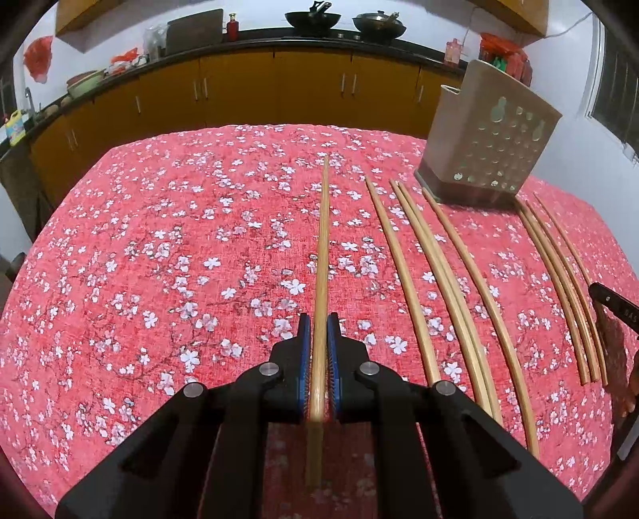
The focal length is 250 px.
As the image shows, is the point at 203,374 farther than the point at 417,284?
No

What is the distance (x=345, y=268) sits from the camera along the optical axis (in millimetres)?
156

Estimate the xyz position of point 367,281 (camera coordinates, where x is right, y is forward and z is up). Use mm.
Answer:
(30, 151, -14)

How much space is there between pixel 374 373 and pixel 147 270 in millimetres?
157

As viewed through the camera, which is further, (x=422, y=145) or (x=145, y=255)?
(x=422, y=145)

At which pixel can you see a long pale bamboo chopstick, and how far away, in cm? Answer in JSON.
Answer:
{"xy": [322, 255], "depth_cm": 15.6}

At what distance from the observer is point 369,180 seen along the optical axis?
8.73 inches

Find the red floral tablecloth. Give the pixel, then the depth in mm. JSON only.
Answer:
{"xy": [159, 260], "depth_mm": 148}

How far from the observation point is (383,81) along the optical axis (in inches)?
39.57

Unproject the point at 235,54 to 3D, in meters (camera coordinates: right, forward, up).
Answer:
(-0.403, 0.826, 0.985)

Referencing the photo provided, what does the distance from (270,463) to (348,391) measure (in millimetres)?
63

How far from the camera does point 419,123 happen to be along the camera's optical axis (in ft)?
3.95

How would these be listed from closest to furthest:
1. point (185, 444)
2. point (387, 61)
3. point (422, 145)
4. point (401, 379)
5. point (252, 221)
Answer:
1. point (185, 444)
2. point (401, 379)
3. point (252, 221)
4. point (422, 145)
5. point (387, 61)

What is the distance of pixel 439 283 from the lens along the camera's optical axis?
15.2cm

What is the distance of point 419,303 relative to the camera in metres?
0.14

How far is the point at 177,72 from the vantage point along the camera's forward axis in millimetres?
822

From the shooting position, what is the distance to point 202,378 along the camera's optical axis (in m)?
0.10

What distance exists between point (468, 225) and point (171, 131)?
149.0 cm

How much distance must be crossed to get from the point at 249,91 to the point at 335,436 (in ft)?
4.43
